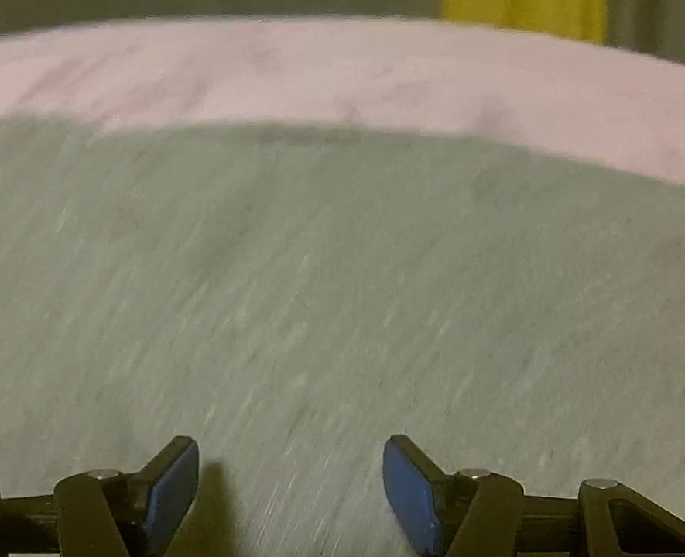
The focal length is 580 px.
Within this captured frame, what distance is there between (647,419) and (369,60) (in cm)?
30.8

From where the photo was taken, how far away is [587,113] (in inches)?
12.70

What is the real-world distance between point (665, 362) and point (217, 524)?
15.2 centimetres

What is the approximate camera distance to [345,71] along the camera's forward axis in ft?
1.23

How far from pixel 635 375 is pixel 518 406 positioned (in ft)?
0.15

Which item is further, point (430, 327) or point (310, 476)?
point (430, 327)

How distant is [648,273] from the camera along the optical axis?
197 millimetres

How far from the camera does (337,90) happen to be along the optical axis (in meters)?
0.36

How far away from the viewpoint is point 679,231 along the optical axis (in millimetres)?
209

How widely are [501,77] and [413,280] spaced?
220mm

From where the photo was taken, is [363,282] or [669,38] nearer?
[363,282]

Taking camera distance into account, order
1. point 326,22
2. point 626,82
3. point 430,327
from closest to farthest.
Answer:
point 430,327, point 626,82, point 326,22

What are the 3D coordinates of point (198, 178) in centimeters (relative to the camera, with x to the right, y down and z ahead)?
(-6.2, -4.4, 24.6)

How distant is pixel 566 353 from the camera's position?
0.18m

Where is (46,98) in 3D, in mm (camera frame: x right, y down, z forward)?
(-218, -139, 378)

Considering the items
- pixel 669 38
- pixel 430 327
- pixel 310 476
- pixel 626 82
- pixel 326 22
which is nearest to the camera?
pixel 310 476

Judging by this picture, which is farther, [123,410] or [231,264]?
[231,264]

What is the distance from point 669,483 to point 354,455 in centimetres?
9.7

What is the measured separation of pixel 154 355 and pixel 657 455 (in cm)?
16.4

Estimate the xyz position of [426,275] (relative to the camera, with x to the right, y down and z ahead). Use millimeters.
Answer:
(30, -1, 204)

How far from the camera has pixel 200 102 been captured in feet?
1.17

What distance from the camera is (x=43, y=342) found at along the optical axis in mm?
187

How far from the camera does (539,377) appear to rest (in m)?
0.17
